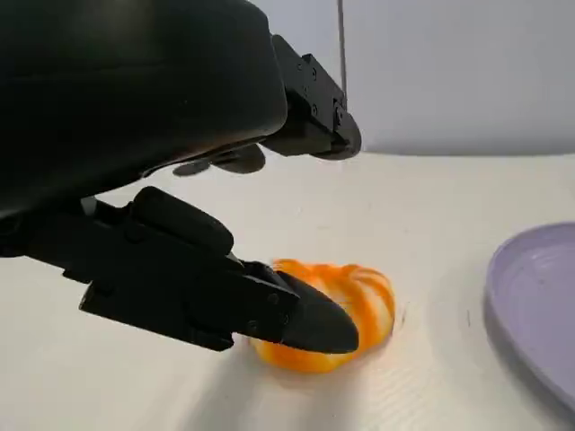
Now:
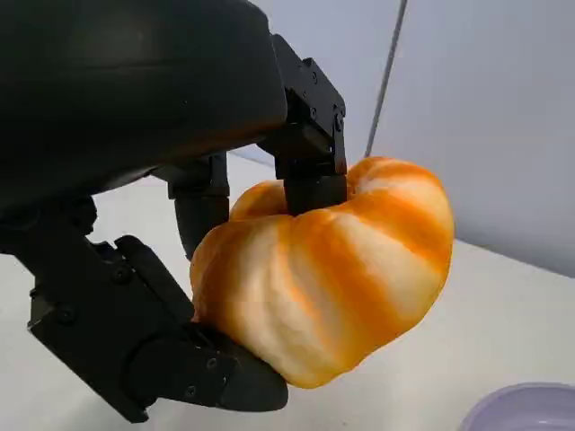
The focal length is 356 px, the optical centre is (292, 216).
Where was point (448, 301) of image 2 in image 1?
[450, 209]
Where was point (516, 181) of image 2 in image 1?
[471, 99]
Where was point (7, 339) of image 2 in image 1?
[143, 341]
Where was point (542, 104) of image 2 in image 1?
[471, 30]
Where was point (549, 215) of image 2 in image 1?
[505, 117]
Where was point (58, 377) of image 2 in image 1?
[196, 350]
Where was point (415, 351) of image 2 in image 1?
[438, 251]
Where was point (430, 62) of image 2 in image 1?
[372, 23]
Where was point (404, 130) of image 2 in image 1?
[368, 86]
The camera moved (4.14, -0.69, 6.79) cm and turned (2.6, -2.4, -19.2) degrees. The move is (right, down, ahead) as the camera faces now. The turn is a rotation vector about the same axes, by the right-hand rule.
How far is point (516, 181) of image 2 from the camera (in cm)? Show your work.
Match in image 1: (471, 99)
Lens distortion: small
Corrected for the turn = (471, 99) rotated by (-2.6, 2.4, 19.2) degrees = (515, 182)
Disparity in x = 515 − 516 = -1 px, too small to triangulate
Depth by eye ≈ 40.6 cm
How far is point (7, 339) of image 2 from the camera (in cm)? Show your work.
Match in image 1: (143, 341)
Lens distortion: small
Corrected for the turn = (143, 341) rotated by (-2.6, 2.4, 19.2) degrees = (123, 303)
Disparity in x = 123 − 7 = 116 px
Pixels from centre = 123 − 292 = -169 px
Depth = (focal length × move right − pixels from centre × move ahead) / disparity = (356 × 4.14 − (-169) × 6.79) / 116 = (1473.84 − (-1147.51)) / 116 = 2621.35 / 116 = 22.6 cm
